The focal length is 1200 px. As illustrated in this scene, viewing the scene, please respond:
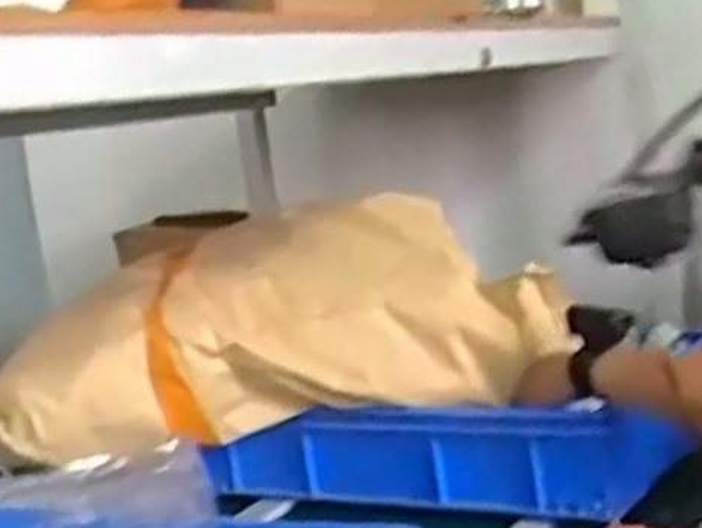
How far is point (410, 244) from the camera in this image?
145.1 cm

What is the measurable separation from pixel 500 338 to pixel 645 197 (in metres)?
0.82

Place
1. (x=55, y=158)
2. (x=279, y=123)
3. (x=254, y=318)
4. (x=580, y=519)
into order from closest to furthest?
(x=580, y=519), (x=254, y=318), (x=279, y=123), (x=55, y=158)

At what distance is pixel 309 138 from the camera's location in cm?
217.9

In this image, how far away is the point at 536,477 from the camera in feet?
4.12

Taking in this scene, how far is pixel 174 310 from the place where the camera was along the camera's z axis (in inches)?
53.96

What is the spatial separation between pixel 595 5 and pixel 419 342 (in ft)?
2.79

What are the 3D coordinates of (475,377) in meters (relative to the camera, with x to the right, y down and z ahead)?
(0.137, 0.125, 1.323)

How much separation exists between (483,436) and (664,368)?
21.2cm

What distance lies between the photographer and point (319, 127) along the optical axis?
2.17 metres

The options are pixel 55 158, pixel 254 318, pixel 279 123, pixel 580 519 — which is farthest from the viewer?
pixel 55 158

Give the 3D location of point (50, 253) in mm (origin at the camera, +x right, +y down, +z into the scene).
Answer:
(-668, -24, 2633)

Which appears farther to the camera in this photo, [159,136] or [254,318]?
[159,136]

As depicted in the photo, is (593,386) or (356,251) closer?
(593,386)

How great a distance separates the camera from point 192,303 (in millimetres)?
1381

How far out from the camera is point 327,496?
1.44 metres

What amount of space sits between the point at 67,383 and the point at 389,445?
0.38 meters

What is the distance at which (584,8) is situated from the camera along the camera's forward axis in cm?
194.6

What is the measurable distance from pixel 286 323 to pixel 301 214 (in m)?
0.25

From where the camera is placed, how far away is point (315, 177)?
7.196 ft

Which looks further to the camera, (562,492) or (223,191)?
(223,191)

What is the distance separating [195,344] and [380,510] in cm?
29.8

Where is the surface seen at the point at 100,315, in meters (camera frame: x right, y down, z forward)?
(-0.290, 0.059, 1.372)
